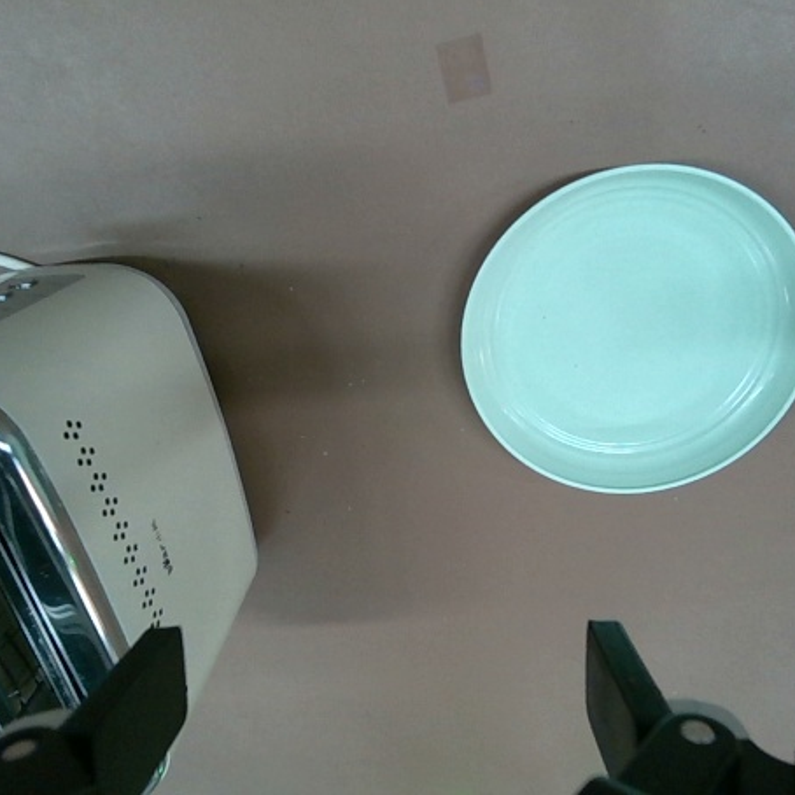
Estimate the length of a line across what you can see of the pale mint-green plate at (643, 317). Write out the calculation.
True span: about 19.7 cm
Edge pixels: (640, 165), (640, 491)
Apparent span = 491 - 165 = 326 px
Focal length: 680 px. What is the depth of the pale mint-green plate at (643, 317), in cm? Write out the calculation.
Depth = focal length * true span / apparent span = 680 * 19.7 / 326 = 41.1 cm
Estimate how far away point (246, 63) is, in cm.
35.7
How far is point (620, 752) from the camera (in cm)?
12.1
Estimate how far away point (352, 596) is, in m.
0.505
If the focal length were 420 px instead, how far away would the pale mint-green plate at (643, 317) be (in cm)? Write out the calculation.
Depth = focal length * true span / apparent span = 420 * 19.7 / 326 = 25.4 cm
